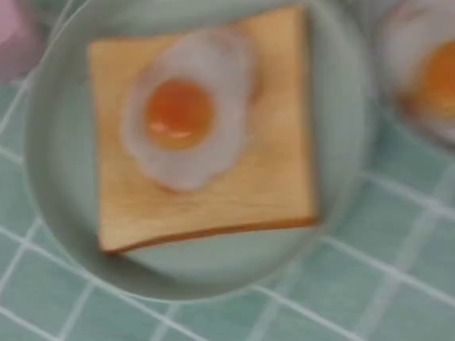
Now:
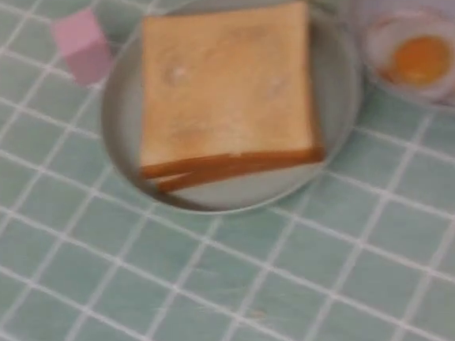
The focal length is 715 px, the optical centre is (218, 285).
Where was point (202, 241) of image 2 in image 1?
[162, 321]
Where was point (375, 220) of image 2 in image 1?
[381, 310]
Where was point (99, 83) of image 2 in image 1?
[26, 80]
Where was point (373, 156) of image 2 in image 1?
[381, 216]
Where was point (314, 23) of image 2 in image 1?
[311, 14]
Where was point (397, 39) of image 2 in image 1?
[424, 43]
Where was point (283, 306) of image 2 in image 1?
out of view
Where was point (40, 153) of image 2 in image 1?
out of view
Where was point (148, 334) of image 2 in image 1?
out of view
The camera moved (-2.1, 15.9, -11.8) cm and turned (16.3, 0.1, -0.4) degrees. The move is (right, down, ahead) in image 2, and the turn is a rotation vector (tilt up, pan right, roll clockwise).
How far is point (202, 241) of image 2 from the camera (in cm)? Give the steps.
Same point in image 1: (162, 321)
Lens distortion: small
With the camera's turn undone = (162, 321) rotated by (-16.3, -0.1, 0.4) degrees = (156, 533)
Shift in y = 533 - 241 = 292 px
Pixels from centre = 533 - 285 = 248 px
Depth = (focal length * move down - pixels from centre * move ahead) / shift = (715 * 15.9 - 248 * (-11.8)) / 292 = (11368.5 - (-2926.4)) / 292 = 14294.9 / 292 = 49.0 cm
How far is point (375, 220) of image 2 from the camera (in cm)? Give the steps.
Same point in image 1: (381, 310)
Lens distortion: small
With the camera's turn undone = (381, 310) rotated by (-16.3, -0.1, 0.4) degrees = (387, 523)
Shift in y = 523 - 220 = 303 px
Pixels from centre = 523 - 285 = 238 px
Depth = (focal length * move down - pixels from centre * move ahead) / shift = (715 * 15.9 - 238 * (-11.8)) / 303 = (11368.5 - (-2808.4)) / 303 = 14176.9 / 303 = 46.8 cm
